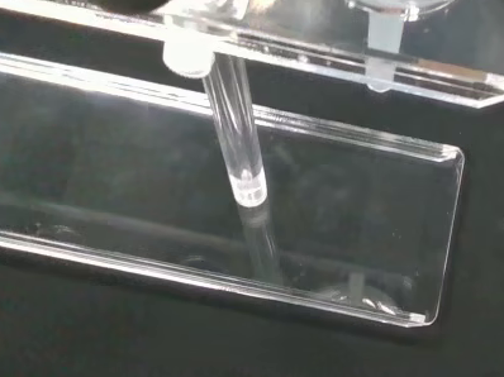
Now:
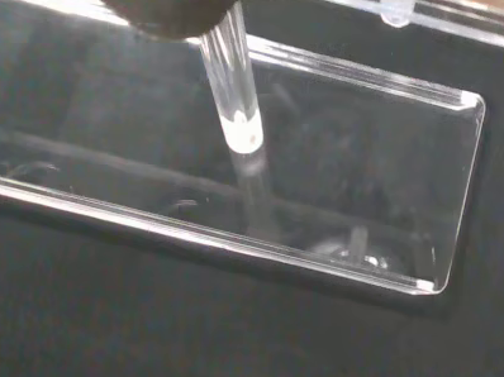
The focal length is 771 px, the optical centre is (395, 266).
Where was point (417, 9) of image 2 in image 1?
[395, 79]
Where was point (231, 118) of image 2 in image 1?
[238, 176]
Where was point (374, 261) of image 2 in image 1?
[370, 301]
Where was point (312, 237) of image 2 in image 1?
[313, 282]
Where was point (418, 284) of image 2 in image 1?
[411, 317]
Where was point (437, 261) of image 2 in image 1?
[427, 296]
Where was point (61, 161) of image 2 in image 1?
[87, 221]
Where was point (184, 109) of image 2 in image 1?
[195, 171]
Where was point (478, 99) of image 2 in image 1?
[457, 151]
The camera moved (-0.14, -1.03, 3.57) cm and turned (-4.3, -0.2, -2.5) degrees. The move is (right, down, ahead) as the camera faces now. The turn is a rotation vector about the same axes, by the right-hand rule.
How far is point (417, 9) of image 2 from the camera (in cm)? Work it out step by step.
In image 1: (395, 79)
Lens distortion: small
Without the rotation = (395, 79) rotated by (4.3, 0.2, 2.5) degrees = (407, 17)
Disparity in x = 407 - 417 = -10 px
Pixels from centre = 407 - 395 = 12 px
Depth = (focal length × move right - pixels from centre × move ahead) / disparity = (771 × (-0.14) - 12 × 3.57) / (-10) = (-107.94 - 42.84) / (-10) = -150.78 / (-10) = 15.1 cm
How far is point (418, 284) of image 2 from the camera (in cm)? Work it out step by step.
In image 1: (411, 317)
Lens distortion: small
Without the rotation = (411, 317) rotated by (4.3, 0.2, 2.5) degrees = (413, 260)
Disparity in y = 260 - 284 = -24 px
Pixels from centre = 260 - 266 = -6 px
Depth = (focal length × move down - pixels from centre × move ahead) / disparity = (771 × (-1.03) - (-6) × 3.57) / (-24) = (-794.13 - (-21.42)) / (-24) = -772.71 / (-24) = 32.2 cm
